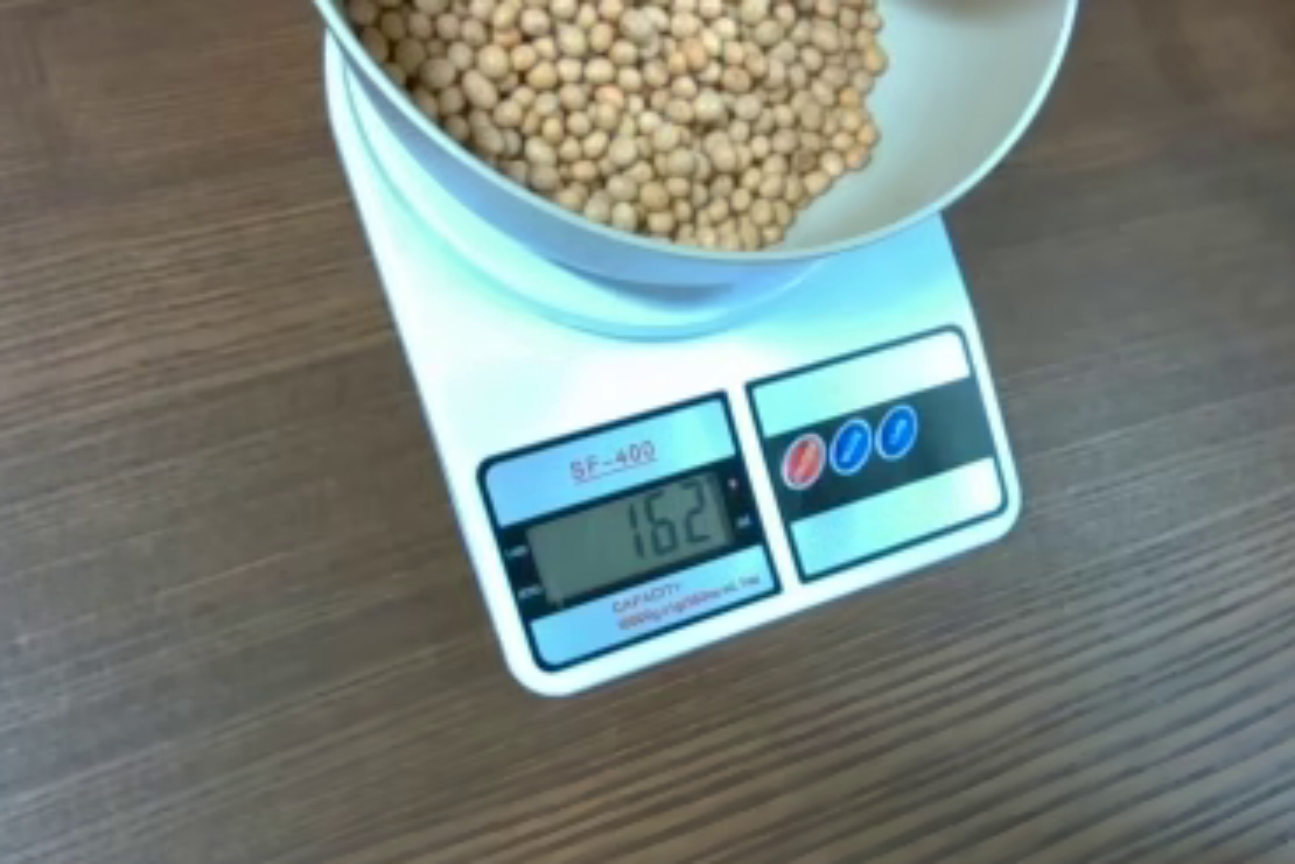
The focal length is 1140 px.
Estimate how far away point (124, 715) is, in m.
0.269
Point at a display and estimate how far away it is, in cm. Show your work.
Location: (652, 529)
Edge pixels: (537, 568), (723, 508)
Size in the image = √((723 - 537)² + (568 - 508)²) = 195 px
Real size ≈ 5.1 cm
Depth = focal length × real size / size in the image = 1140 × 5.1 / 195 = 29.8 cm
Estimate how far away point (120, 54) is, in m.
0.285
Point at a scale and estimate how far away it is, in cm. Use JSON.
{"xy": [722, 445], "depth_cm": 29.8}
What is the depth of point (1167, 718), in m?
0.349
